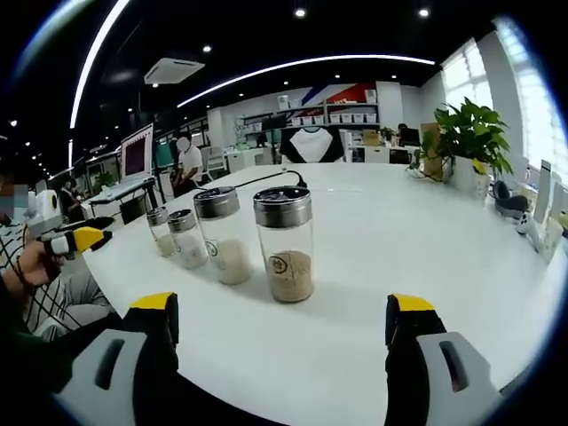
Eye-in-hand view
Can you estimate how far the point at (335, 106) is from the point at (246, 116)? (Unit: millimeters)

About 2757 millimeters.

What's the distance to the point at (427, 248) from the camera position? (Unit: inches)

About 9.3 inches.

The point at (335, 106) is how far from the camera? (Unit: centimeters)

About 436.7 centimeters.

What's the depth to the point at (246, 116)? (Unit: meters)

About 5.328 meters.

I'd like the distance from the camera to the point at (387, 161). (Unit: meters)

About 2.396 meters.

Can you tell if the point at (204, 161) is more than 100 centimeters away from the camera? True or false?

True.

